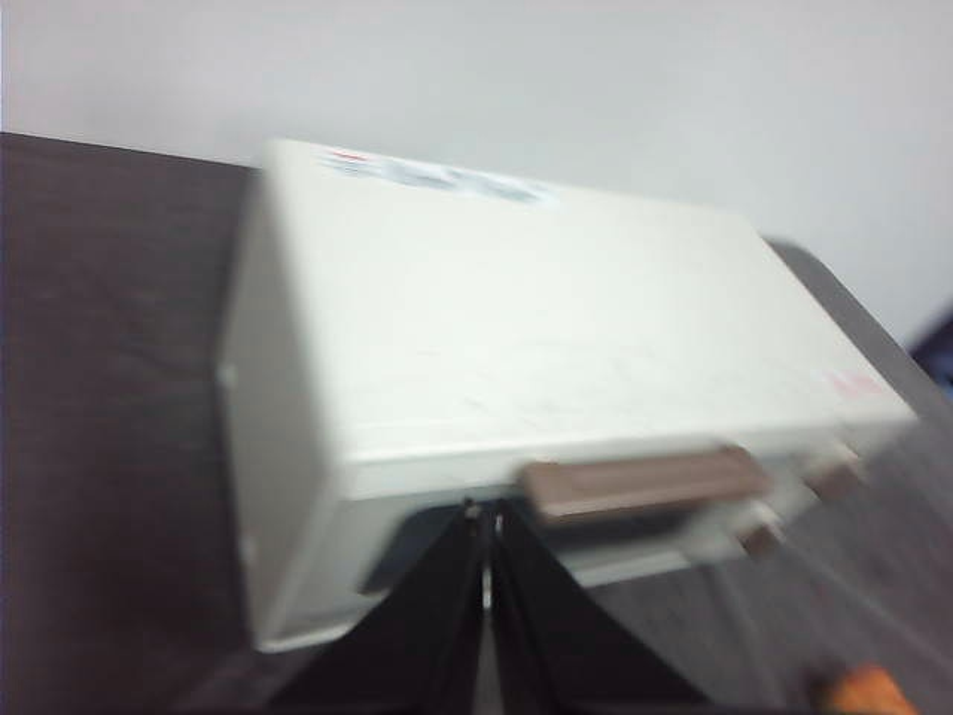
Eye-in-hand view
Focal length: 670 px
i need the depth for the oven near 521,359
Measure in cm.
30.8
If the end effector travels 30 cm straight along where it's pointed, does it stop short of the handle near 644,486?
No
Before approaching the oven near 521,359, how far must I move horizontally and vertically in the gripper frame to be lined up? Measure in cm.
right by 1.5 and down by 3.8
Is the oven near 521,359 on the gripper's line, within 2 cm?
No
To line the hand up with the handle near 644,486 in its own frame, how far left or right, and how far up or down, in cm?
right by 6.8 and down by 8.6
